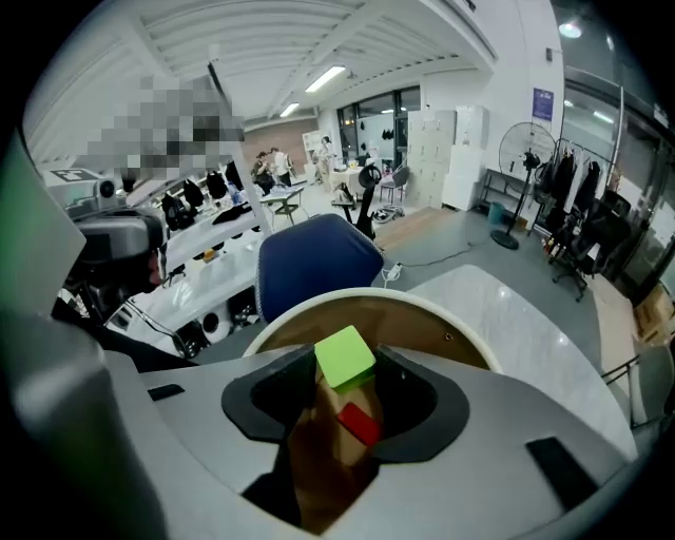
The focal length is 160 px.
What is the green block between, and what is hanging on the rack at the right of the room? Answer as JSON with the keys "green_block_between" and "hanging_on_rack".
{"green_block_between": "the gripper's black fingers", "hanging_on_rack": "clothes"}
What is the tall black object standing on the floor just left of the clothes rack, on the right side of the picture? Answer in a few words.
A standing fan
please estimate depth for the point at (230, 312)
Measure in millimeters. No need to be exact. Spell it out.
One thousand one hundred sixty-five millimetres.
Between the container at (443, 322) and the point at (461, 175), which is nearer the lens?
The container at (443, 322).
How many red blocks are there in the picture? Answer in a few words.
One red block
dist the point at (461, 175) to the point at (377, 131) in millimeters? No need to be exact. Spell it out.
Two thousand nine hundred fifty-three millimetres.
